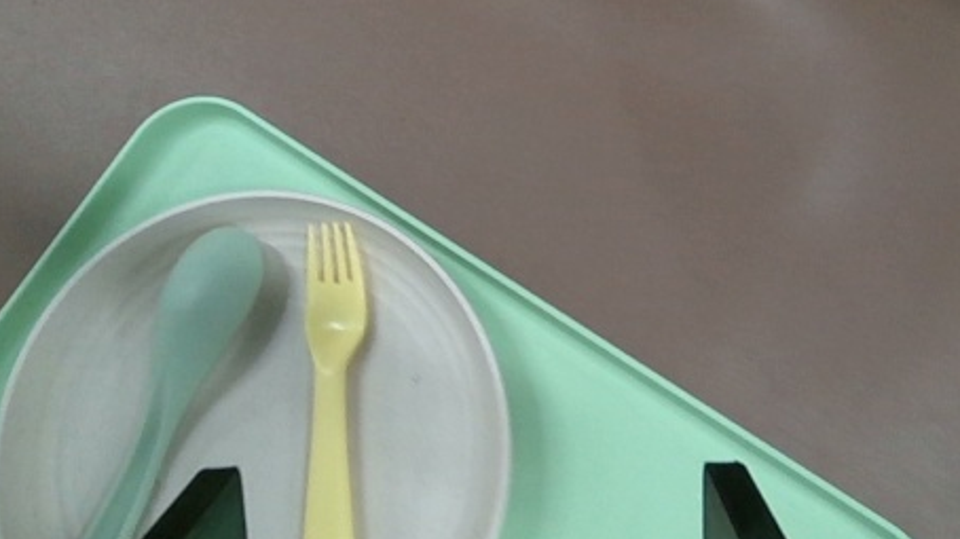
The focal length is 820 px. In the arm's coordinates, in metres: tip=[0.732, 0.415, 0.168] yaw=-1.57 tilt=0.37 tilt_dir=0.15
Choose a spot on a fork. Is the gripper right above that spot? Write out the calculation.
Fork: pixel (335, 432)
Going straight down, the gripper lands at: (525, 443)
Offset right in the image ≈ -0.073 m
Offset up in the image ≈ 0.006 m
Image right, in the arm's axes = (cos(yaw), sin(yaw)) = (cos(-1.57), sin(-1.57)) = (0.001, -1.000)
Image up, in the arm's axes = (-sin(yaw), cos(yaw)) = (1.000, 0.001)
Move = offset right × image right + offset up × image up = -0.073 × (0.001, -1.000) + 0.006 × (1.000, 0.001) = (0.006, 0.073) m
Target = tip + move = (0.732, 0.415) + (0.006, 0.073) = (0.738, 0.488) m
Length of the move = √(0.006² + 0.073²) = 0.073 m
Lined up (within 0.02 m)? 0.073 ≥ 0.02, so no
